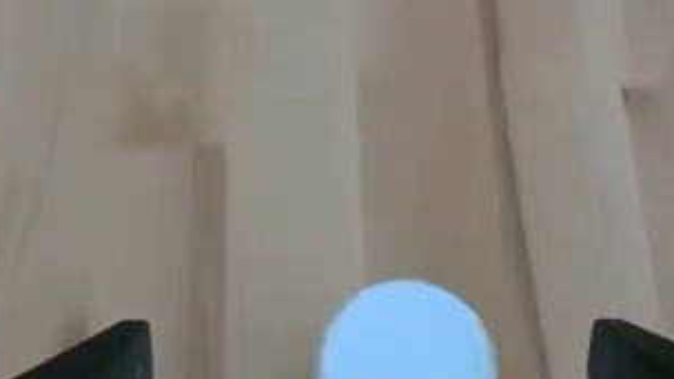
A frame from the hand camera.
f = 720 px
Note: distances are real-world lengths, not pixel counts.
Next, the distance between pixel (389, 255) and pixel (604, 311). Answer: 68 mm
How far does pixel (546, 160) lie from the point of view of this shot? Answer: 239 mm
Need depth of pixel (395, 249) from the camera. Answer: 231 mm
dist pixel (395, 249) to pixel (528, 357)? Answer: 52 mm
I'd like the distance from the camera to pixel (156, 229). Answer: 237 mm
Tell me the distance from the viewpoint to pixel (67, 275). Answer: 233 mm
